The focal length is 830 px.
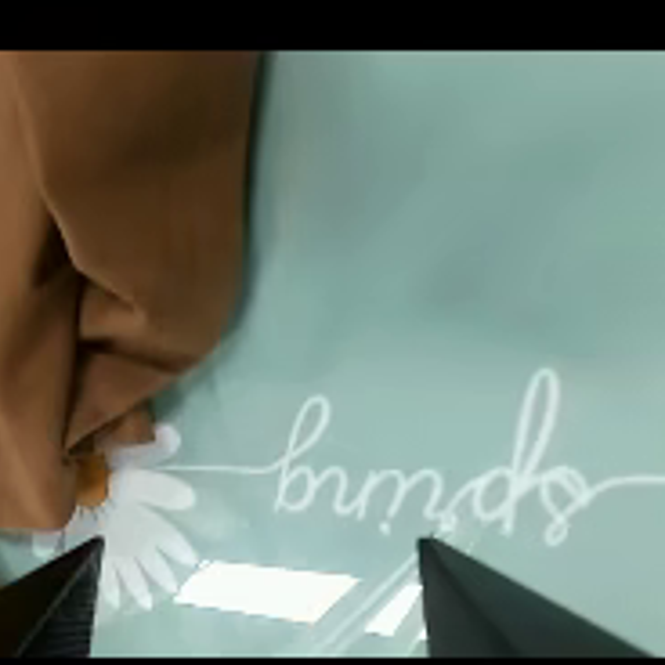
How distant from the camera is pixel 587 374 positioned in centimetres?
19.6

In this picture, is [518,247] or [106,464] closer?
[518,247]

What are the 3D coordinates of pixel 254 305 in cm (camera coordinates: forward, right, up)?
(24.2, -2.3, 0.8)

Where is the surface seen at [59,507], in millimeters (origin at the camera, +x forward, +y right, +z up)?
(288, -98, -63)

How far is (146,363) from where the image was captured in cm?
25.7

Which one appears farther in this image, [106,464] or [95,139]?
[106,464]

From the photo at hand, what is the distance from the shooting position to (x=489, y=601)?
15.6 cm

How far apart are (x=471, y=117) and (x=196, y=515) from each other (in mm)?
165

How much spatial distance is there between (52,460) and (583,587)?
0.172 meters

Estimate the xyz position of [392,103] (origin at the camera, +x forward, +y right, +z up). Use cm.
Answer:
(20.0, 1.3, 5.3)

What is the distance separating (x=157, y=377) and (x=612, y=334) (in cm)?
13.4

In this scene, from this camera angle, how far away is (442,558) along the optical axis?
18.0cm

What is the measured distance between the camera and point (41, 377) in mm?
262

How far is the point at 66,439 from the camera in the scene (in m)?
0.272

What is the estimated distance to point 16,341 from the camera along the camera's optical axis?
25.7 cm

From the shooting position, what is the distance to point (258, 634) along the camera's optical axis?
0.288 meters

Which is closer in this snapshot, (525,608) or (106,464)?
(525,608)

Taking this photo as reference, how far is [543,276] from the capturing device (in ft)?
0.637

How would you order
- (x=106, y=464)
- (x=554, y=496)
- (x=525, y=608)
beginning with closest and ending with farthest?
(x=525, y=608), (x=554, y=496), (x=106, y=464)

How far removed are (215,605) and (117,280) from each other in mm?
139

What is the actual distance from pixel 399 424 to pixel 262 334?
1.92 inches

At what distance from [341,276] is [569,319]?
0.195ft

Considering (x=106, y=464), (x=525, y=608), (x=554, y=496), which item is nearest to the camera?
(x=525, y=608)
